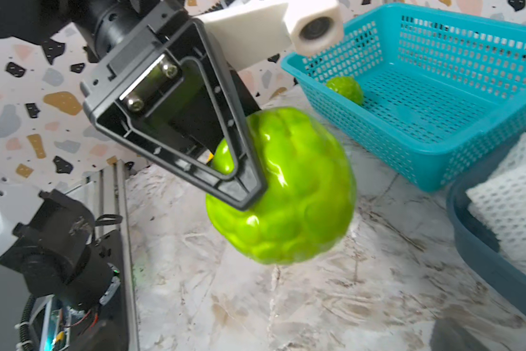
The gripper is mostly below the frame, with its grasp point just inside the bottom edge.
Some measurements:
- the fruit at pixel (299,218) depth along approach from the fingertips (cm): 5.2
